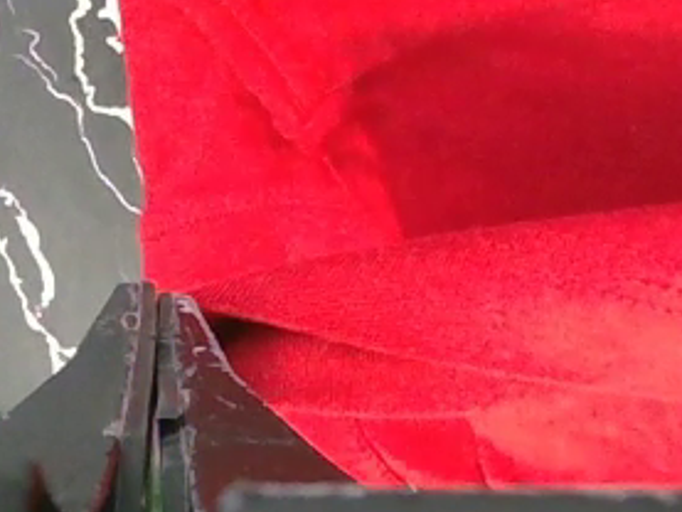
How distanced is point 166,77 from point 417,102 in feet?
0.19

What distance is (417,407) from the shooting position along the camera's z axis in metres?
0.24

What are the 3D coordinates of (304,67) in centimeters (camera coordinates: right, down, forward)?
(-0.9, -4.3, 21.7)

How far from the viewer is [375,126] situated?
22.8cm

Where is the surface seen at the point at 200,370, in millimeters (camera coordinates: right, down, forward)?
(-15, 12, 104)

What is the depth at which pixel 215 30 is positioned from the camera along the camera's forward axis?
0.695 ft

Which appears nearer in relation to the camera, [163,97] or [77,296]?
[163,97]

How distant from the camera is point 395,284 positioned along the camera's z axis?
0.20 meters

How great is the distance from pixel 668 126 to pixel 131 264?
13.7 cm

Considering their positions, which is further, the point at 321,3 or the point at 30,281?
the point at 30,281

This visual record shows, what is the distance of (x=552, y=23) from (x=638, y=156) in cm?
3.4

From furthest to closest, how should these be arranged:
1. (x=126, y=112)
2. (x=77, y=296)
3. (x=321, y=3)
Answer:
(x=77, y=296) > (x=126, y=112) > (x=321, y=3)

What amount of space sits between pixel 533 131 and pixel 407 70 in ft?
0.10

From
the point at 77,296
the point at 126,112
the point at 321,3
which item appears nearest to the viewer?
the point at 321,3

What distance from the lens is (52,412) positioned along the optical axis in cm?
9.0

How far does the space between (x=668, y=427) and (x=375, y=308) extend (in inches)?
3.19

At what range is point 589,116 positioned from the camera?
218 mm

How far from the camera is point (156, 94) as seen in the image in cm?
22.5

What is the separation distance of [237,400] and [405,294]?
0.11m

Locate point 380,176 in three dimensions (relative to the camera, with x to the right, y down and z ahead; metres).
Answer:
(0.009, -0.019, 0.233)

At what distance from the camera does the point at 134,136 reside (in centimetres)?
24.7

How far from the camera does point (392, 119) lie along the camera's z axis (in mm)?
227
